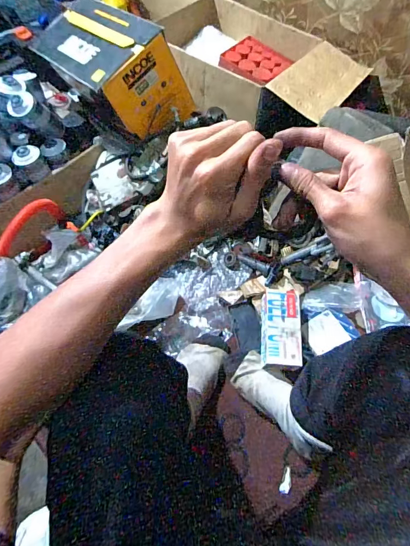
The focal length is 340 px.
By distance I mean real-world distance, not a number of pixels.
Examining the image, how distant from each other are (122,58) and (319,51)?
547 millimetres

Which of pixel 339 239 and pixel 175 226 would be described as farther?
pixel 175 226

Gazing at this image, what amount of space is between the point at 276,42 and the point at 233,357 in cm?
90.7

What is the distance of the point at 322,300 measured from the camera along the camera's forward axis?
30.78 inches

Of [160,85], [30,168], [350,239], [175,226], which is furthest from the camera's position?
[30,168]

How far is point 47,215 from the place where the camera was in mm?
798

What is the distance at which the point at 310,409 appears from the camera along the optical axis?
57.8 cm

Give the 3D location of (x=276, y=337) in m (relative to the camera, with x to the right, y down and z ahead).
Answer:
(0.147, 0.126, 0.706)

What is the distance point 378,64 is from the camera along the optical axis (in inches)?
32.42

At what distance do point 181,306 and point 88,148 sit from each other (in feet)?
1.514

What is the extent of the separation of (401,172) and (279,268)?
0.332 meters

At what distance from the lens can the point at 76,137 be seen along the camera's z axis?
843mm

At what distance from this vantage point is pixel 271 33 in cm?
93.0

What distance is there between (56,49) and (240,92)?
1.414 feet

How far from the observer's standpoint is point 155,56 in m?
0.670

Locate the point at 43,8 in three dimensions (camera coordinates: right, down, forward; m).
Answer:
(-0.529, -0.871, 1.052)

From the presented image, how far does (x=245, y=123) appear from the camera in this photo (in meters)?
0.250

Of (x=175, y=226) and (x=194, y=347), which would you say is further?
(x=194, y=347)

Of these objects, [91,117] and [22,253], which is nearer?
[22,253]

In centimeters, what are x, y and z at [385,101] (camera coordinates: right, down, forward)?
(50.5, -47.7, 86.7)

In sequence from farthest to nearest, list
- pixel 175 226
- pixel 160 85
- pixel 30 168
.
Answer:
1. pixel 30 168
2. pixel 160 85
3. pixel 175 226

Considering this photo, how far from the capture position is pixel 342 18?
2.667 ft

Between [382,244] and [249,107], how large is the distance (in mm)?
695
